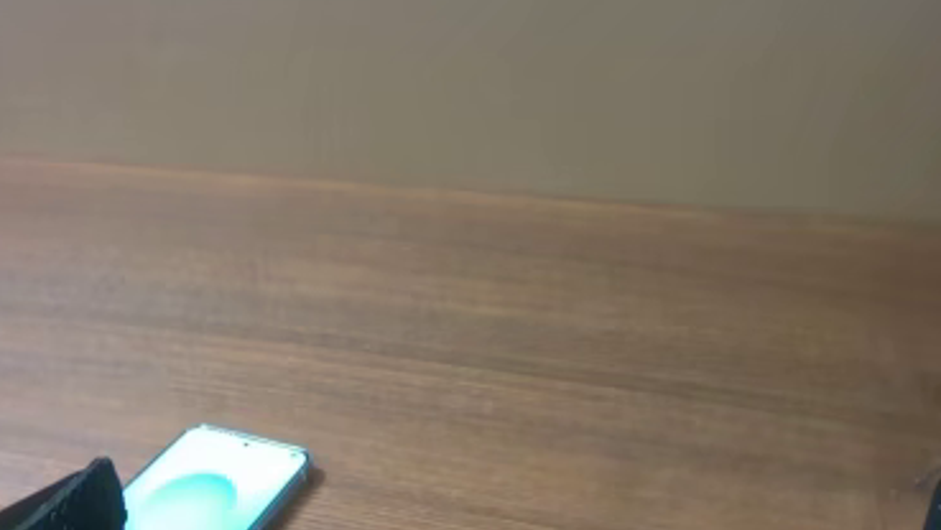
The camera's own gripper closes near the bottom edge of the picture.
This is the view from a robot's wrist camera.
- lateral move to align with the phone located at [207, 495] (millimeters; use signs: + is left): +137
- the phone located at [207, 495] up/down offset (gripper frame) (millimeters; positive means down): +185
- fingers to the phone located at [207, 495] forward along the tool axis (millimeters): 197
